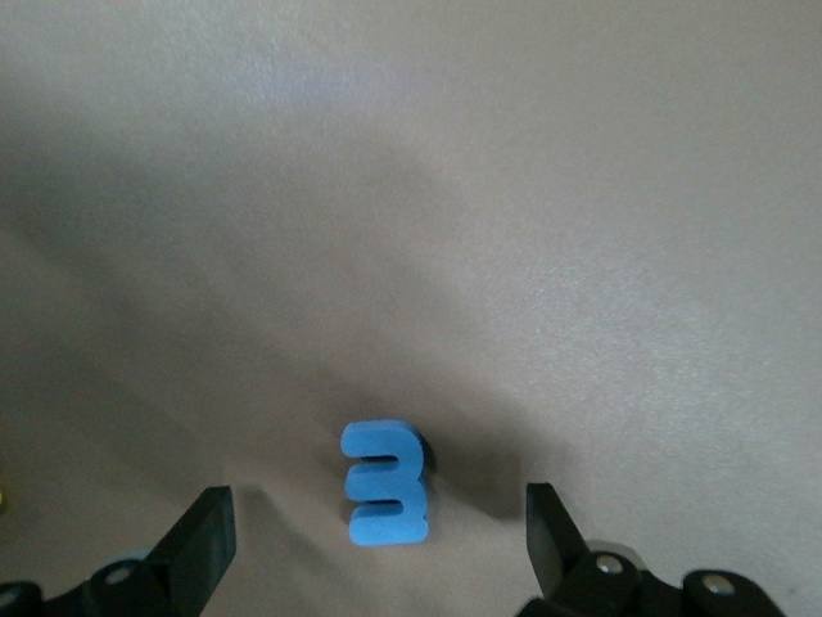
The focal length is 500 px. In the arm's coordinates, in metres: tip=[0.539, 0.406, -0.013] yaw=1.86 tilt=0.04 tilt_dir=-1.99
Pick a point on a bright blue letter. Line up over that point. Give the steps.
Bright blue letter: pixel (383, 482)
Spot straight below the gripper: (381, 491)
Error right in the image ≈ 0.002 m
Error up in the image ≈ 0.010 m
Image right, in the arm's axes = (cos(yaw), sin(yaw)) = (cos(1.86), sin(1.86)) = (-0.285, 0.958)
Image up, in the arm's axes = (-sin(yaw), cos(yaw)) = (-0.958, -0.285)
Move = error right × image right + error up × image up = 0.002 × (-0.285, 0.958) + 0.010 × (-0.958, -0.285) = (-0.010, -0.001) m
Target = tip + move = (0.539, 0.406) + (-0.010, -0.001) = (0.529, 0.405) m
Length of the move = √((-0.010)² + (-0.001)²) = 0.010 m
Lined up before moving (within 0.02 m)? 0.010 < 0.02, so yes
